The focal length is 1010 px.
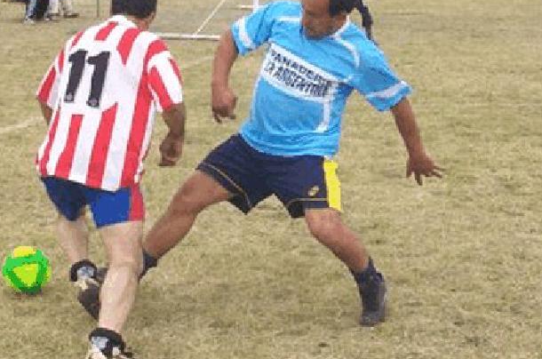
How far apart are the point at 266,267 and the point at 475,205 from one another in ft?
6.55

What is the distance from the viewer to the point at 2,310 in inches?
208

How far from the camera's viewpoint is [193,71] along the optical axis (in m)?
13.4

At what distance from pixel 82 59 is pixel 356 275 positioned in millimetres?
1804

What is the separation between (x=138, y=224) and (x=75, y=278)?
64 centimetres

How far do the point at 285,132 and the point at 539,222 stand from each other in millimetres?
2529

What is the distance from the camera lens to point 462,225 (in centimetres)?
689

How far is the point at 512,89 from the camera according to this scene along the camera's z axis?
39.6 ft

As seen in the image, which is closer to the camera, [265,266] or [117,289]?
[117,289]

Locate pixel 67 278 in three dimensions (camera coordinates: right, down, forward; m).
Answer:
(-1.17, 0.57, 5.79)

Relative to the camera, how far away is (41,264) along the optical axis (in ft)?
17.9

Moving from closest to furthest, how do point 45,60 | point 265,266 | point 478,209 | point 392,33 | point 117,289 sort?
point 117,289 < point 265,266 < point 478,209 < point 45,60 < point 392,33

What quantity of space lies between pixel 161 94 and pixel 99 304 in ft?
3.96

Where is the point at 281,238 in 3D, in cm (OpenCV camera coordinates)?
(7, 38, 660)

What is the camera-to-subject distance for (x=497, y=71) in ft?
44.0

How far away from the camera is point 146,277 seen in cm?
586

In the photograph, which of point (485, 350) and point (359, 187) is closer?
point (485, 350)

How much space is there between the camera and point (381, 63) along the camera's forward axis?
5.09 metres

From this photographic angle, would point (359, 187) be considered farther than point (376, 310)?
Yes

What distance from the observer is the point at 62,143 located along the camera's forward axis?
463 cm

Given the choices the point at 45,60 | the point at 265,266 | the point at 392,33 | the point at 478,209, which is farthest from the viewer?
the point at 392,33

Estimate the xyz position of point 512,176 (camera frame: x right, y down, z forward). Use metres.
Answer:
(1.92, -0.03, 8.11)

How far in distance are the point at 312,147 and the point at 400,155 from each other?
3756 mm
